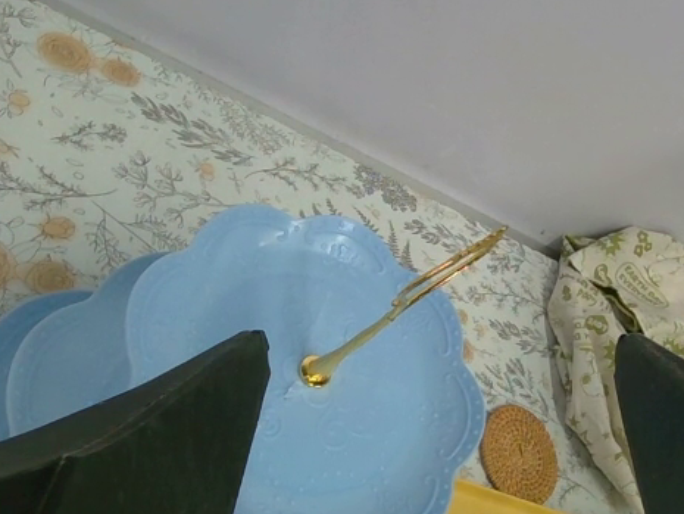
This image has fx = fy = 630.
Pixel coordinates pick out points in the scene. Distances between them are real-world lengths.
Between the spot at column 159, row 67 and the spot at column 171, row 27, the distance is 3.8 centimetres.
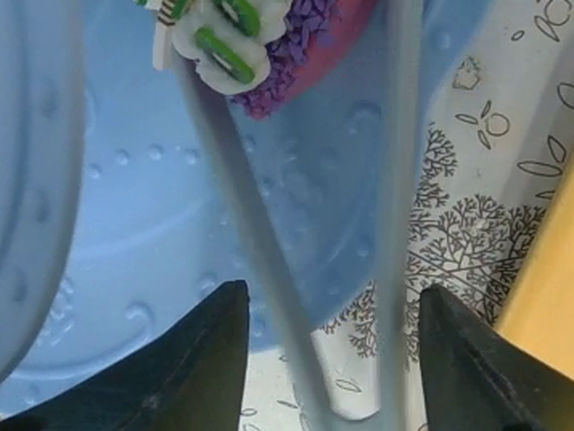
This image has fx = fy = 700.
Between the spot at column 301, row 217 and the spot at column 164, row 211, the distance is 3.9 centimetres.
